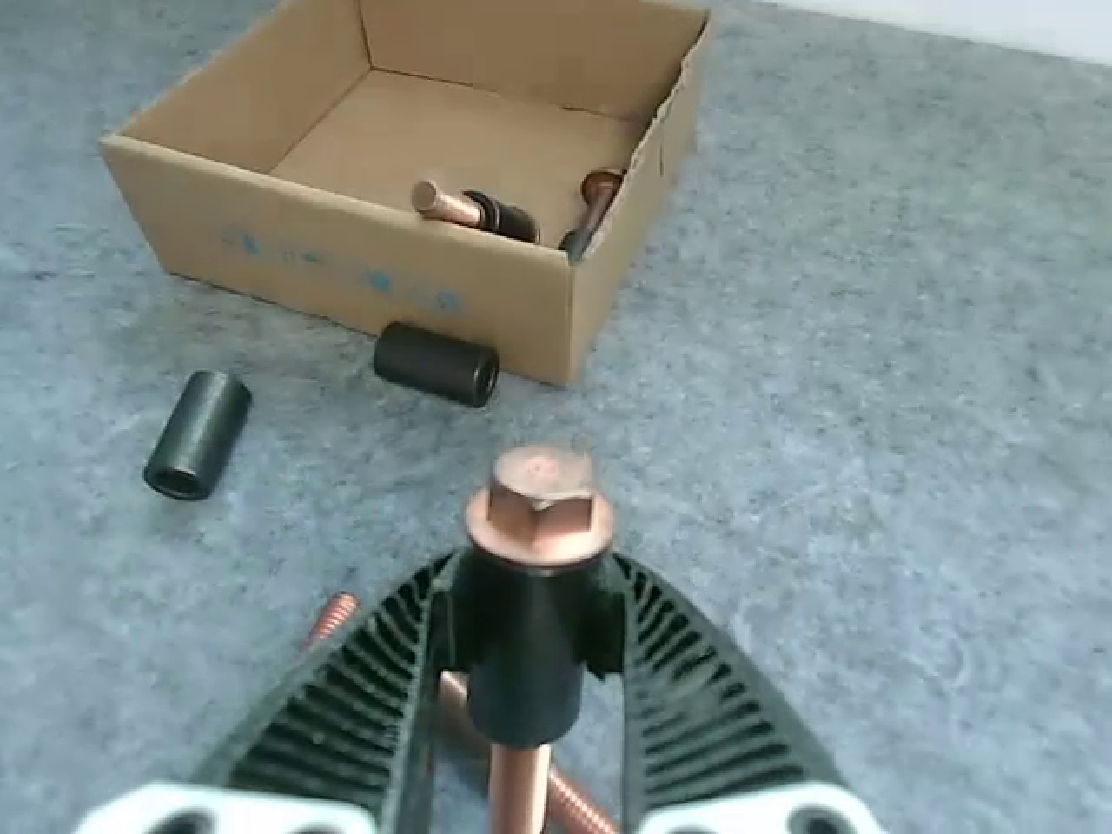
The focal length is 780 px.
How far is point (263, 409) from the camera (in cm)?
23.8
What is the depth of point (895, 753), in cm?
17.7
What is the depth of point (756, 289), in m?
0.270
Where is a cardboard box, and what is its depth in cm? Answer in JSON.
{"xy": [350, 261], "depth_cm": 23.0}
